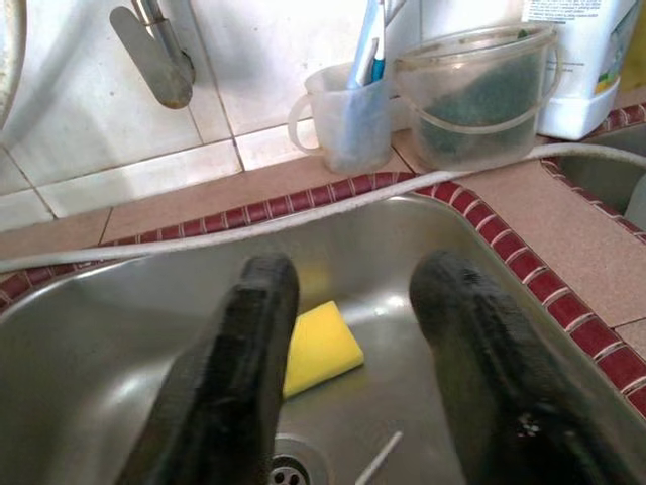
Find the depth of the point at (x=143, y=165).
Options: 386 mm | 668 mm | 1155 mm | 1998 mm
386 mm
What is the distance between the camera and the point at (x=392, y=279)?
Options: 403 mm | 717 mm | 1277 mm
403 mm
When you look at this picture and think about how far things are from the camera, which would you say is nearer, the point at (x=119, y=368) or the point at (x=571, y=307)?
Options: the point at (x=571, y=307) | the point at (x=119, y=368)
the point at (x=571, y=307)
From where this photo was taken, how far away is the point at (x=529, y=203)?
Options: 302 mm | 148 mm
302 mm
